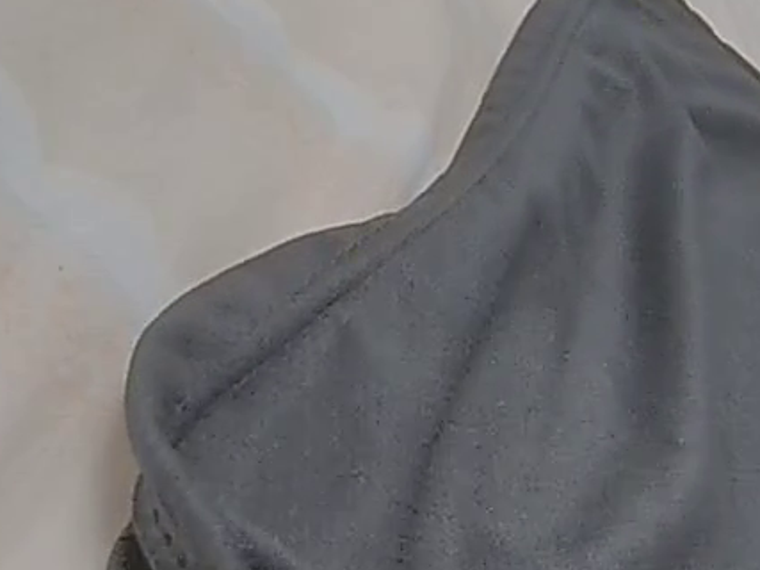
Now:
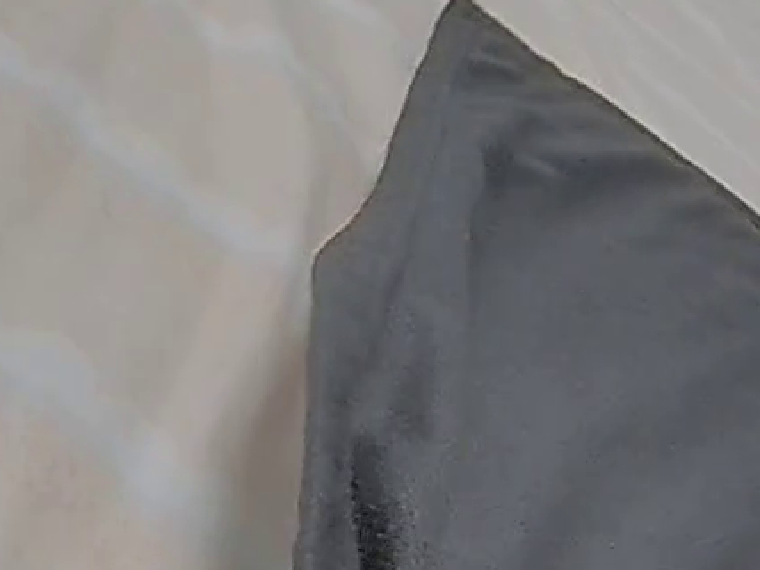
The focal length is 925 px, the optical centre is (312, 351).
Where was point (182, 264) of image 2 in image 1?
[279, 132]
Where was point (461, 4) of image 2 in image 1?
out of view
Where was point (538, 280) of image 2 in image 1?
[688, 237]
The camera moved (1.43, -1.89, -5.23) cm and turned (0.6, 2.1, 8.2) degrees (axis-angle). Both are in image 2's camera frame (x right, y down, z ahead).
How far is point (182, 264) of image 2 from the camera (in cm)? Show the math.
Same point in image 1: (279, 132)
Lens distortion: small
Without the rotation = (279, 132) rotated by (-0.6, -2.1, -8.2) degrees = (215, 151)
Shift in y = 151 - 264 = -113 px
Pixels from centre = 151 - 351 = -200 px
Depth = (focal length * move down - pixels from centre * move ahead) / shift = (925 * (-1.89) - (-200) * (-5.23)) / (-113) = (-1748.25 - 1046) / (-113) = -2794.25 / (-113) = 24.7 cm
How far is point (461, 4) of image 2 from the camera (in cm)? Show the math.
Same point in image 1: out of view, so can't triangulate
Estimated depth ≈ 39.7 cm
